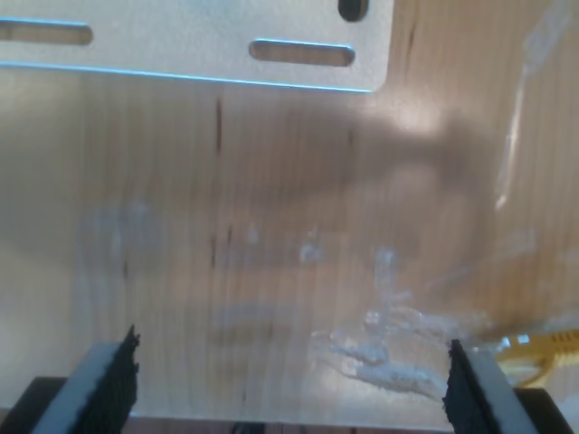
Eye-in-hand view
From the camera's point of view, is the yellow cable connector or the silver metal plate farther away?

the yellow cable connector

